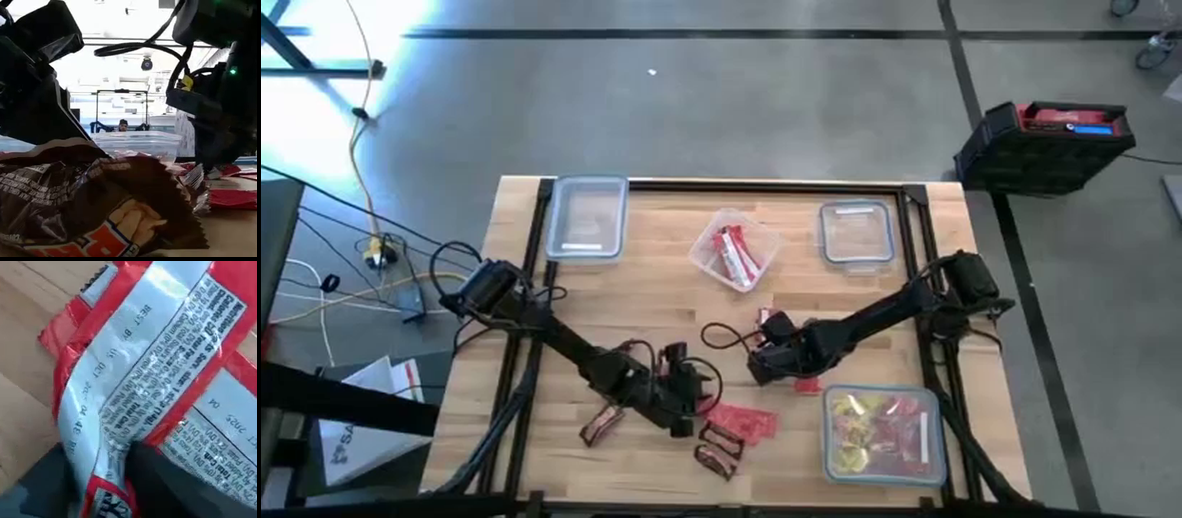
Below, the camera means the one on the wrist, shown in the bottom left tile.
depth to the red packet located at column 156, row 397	9 centimeters.
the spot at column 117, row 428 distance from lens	9 centimeters.
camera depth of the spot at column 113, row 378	9 centimeters.
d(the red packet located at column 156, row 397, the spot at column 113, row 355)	2 centimeters.
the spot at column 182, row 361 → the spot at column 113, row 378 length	2 centimeters.
